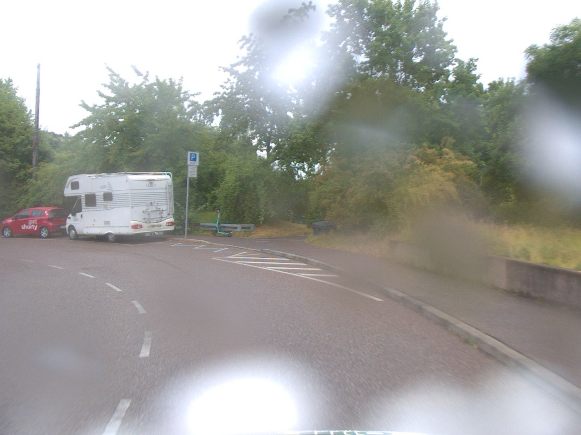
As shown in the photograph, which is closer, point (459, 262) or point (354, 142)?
point (459, 262)

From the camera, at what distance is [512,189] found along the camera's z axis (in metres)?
32.0

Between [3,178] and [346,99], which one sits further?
[3,178]

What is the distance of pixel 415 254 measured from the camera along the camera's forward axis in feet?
46.5

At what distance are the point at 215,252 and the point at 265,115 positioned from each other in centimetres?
1237

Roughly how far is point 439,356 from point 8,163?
3652 centimetres

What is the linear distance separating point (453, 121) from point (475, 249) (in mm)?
11564

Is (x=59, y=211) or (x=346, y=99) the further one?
(x=59, y=211)

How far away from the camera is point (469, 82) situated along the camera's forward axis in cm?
2278

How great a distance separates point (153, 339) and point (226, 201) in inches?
822

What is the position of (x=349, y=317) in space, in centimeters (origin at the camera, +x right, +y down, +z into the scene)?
(84, 137, 838)

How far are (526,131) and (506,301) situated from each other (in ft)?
65.9

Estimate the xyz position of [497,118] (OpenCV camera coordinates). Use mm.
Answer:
(9880, -4502, 27603)

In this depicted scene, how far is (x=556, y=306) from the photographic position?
334 inches

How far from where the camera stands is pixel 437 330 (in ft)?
24.2

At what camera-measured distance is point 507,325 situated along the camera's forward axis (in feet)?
23.0

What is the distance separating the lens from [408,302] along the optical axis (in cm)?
922

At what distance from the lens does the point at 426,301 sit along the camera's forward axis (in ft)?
29.1

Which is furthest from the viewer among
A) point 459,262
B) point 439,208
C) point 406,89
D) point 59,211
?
point 59,211

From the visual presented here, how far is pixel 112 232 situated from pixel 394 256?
49.6ft

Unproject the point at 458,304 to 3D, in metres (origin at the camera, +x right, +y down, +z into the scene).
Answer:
(2.46, 1.22, 8.53)

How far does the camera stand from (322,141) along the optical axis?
24695 millimetres

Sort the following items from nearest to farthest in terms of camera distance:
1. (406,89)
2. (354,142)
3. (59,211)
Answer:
(406,89) < (354,142) < (59,211)
